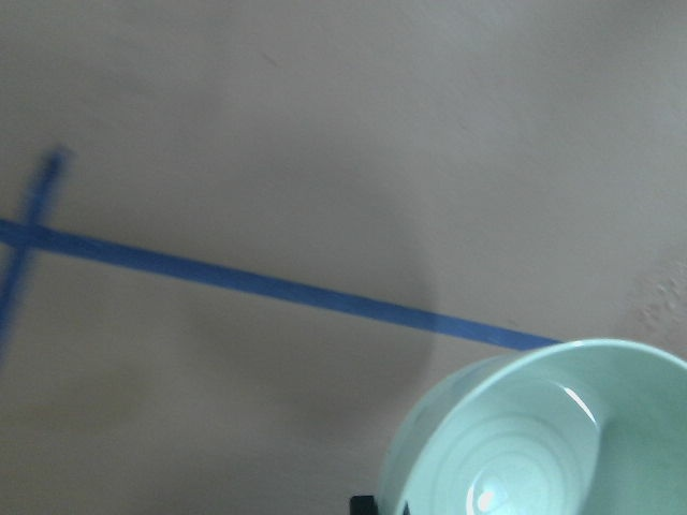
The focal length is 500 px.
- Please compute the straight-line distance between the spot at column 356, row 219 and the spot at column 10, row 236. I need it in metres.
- 0.152 m
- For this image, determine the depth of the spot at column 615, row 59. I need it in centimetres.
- 29.7 cm
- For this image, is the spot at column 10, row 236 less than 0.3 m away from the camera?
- yes
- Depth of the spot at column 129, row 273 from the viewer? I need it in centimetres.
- 21.9 cm
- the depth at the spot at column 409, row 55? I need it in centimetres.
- 26.0 cm
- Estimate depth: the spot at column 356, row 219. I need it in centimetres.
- 24.8 cm
